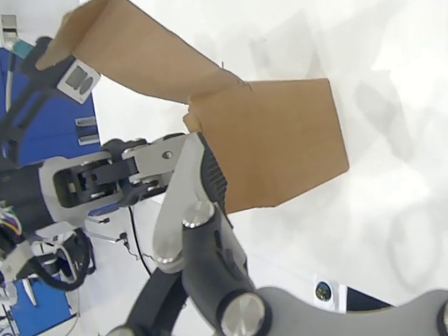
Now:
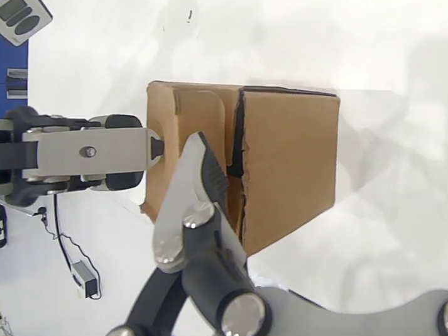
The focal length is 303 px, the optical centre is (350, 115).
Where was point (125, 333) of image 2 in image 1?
on the gripper
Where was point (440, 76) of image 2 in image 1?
[425, 97]
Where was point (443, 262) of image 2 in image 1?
out of view
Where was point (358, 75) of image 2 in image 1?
[361, 102]
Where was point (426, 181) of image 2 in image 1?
[429, 184]
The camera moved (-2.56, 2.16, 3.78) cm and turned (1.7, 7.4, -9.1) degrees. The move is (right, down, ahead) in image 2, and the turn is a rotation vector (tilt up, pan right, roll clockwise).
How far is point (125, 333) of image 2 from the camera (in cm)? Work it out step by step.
In image 1: it moves with the camera, so can't triangulate
Depth by eye ≈ 6.3 cm
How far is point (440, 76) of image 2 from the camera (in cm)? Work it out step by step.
In image 1: (425, 97)
Lens distortion: small
With the camera's turn undone = (425, 97) rotated by (-1.7, -7.4, 9.1) degrees = (386, 115)
Parallax in x = 386 - 440 = -54 px
Pixels from centre = 386 - 350 = 36 px
Depth = (focal length × move right - pixels from centre × move ahead) / parallax = (303 × (-2.56) - 36 × 3.78) / (-54) = (-775.68 - 136.08) / (-54) = -911.76 / (-54) = 16.9 cm
